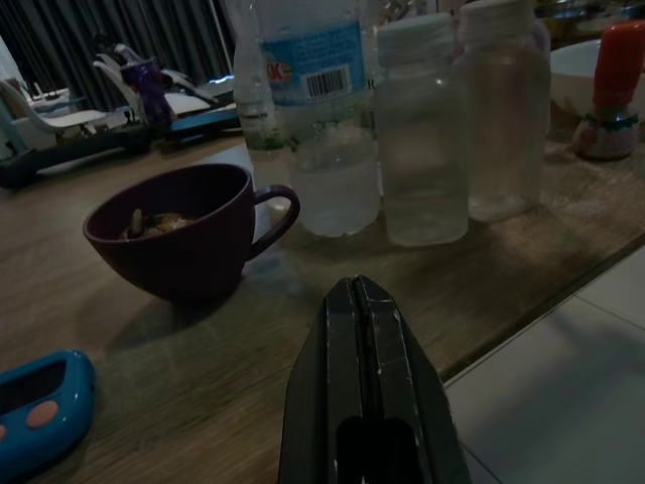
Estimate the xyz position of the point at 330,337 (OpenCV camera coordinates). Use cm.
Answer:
(0.1, 1.8, 7.9)

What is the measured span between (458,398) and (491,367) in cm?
2.0

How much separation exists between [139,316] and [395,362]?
217 mm

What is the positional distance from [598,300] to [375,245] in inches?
5.36

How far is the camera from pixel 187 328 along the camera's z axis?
0.23 m

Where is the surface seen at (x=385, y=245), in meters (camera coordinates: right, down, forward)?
(0.040, 0.001, 0.257)

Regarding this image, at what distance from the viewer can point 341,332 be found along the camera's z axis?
8.0cm

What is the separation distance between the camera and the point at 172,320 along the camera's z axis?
23.4 centimetres

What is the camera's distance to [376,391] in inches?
2.62

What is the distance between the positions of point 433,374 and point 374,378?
1.2 centimetres

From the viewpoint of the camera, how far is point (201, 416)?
0.524 feet

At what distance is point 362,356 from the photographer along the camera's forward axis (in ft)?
0.24

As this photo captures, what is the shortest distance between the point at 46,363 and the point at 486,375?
0.656 ft

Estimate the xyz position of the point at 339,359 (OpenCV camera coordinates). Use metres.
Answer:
(0.003, 0.021, 0.073)

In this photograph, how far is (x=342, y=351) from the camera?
0.247 feet

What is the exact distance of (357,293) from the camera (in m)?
0.10

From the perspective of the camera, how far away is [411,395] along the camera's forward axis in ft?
0.22
